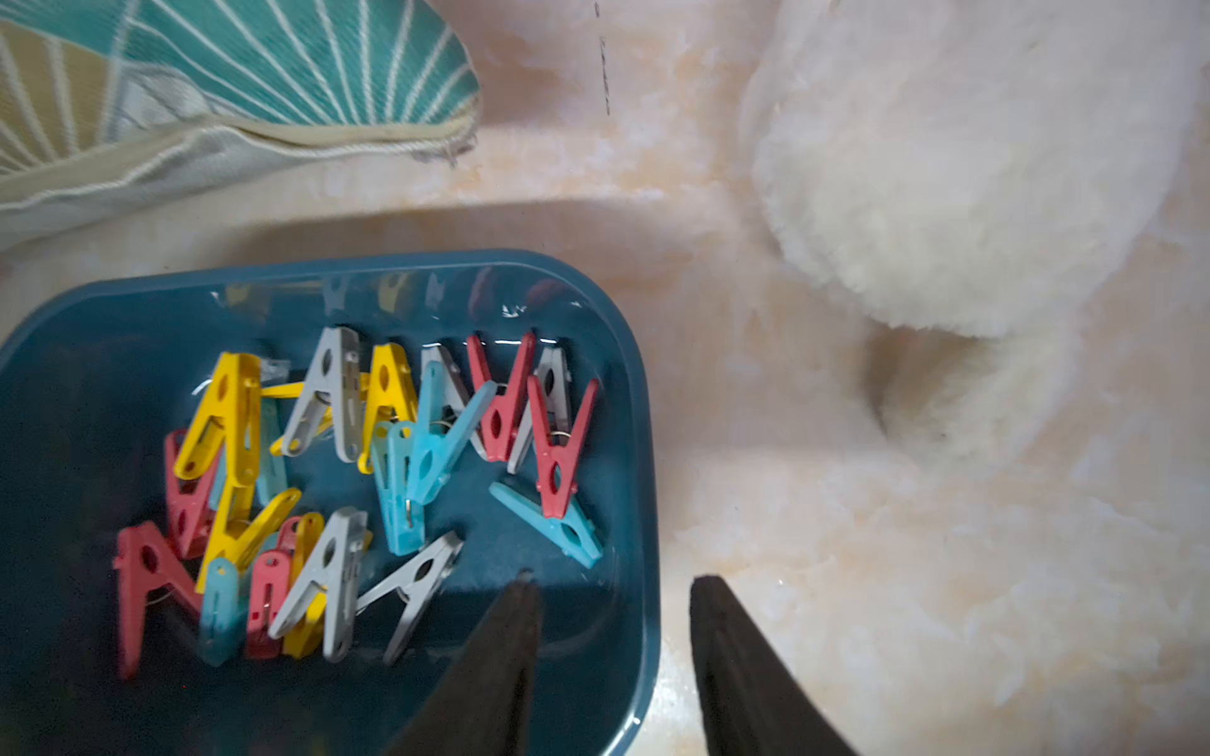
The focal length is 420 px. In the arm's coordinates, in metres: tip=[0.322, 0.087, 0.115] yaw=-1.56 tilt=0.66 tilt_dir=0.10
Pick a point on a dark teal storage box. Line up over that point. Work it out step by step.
Dark teal storage box: pixel (107, 358)
Spot straight below the gripper: (626, 538)
Gap right in the image ≈ -0.221 m
Gap up in the image ≈ 0.070 m
Image right, in the arm's axes = (cos(yaw), sin(yaw)) = (cos(-1.56), sin(-1.56)) = (0.011, -1.000)
Image up, in the arm's axes = (-sin(yaw), cos(yaw)) = (1.000, 0.011)
Move = gap right × image right + gap up × image up = -0.221 × (0.011, -1.000) + 0.070 × (1.000, 0.011) = (0.068, 0.222) m
Target = tip + move = (0.322, 0.087) + (0.068, 0.222) = (0.390, 0.309) m
Distance to move = √(0.068² + 0.222²) = 0.232 m
Lined up before the move (within 0.02 m)? 0.232 ≥ 0.02, so no
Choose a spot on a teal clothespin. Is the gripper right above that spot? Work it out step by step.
Teal clothespin: pixel (224, 602)
Spot straight below the gripper: (626, 538)
Gap right in the image ≈ -0.172 m
Gap up in the image ≈ -0.025 m
Image right, in the arm's axes = (cos(yaw), sin(yaw)) = (cos(-1.56), sin(-1.56)) = (0.011, -1.000)
Image up, in the arm's axes = (-sin(yaw), cos(yaw)) = (1.000, 0.011)
Move = gap right × image right + gap up × image up = -0.172 × (0.011, -1.000) + (-0.025) × (1.000, 0.011) = (-0.027, 0.172) m
Target = tip + move = (0.322, 0.087) + (-0.027, 0.172) = (0.295, 0.259) m
Distance to move = √((-0.027)² + 0.172²) = 0.174 m
Lined up (within 0.02 m)? 0.174 ≥ 0.02, so no
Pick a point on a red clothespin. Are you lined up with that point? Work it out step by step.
Red clothespin: pixel (149, 568)
Spot straight below the gripper: (626, 538)
Gap right in the image ≈ -0.210 m
Gap up in the image ≈ -0.014 m
Image right, in the arm's axes = (cos(yaw), sin(yaw)) = (cos(-1.56), sin(-1.56)) = (0.011, -1.000)
Image up, in the arm's axes = (-sin(yaw), cos(yaw)) = (1.000, 0.011)
Move = gap right × image right + gap up × image up = -0.210 × (0.011, -1.000) + (-0.014) × (1.000, 0.011) = (-0.016, 0.210) m
Target = tip + move = (0.322, 0.087) + (-0.016, 0.210) = (0.306, 0.297) m
Distance to move = √((-0.016)² + 0.210²) = 0.211 m
Lined up (within 0.02 m)? 0.211 ≥ 0.02, so no
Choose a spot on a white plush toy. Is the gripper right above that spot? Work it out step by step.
White plush toy: pixel (964, 137)
Spot straight below the gripper: (626, 538)
Gap right in the image ≈ 0.090 m
Gap up in the image ≈ 0.108 m
Image right, in the arm's axes = (cos(yaw), sin(yaw)) = (cos(-1.56), sin(-1.56)) = (0.011, -1.000)
Image up, in the arm's axes = (-sin(yaw), cos(yaw)) = (1.000, 0.011)
Move = gap right × image right + gap up × image up = 0.090 × (0.011, -1.000) + 0.108 × (1.000, 0.011) = (0.109, -0.089) m
Target = tip + move = (0.322, 0.087) + (0.109, -0.089) = (0.431, -0.002) m
Distance to move = √(0.109² + (-0.089)²) = 0.141 m
Lined up (within 0.02 m)? 0.141 ≥ 0.02, so no
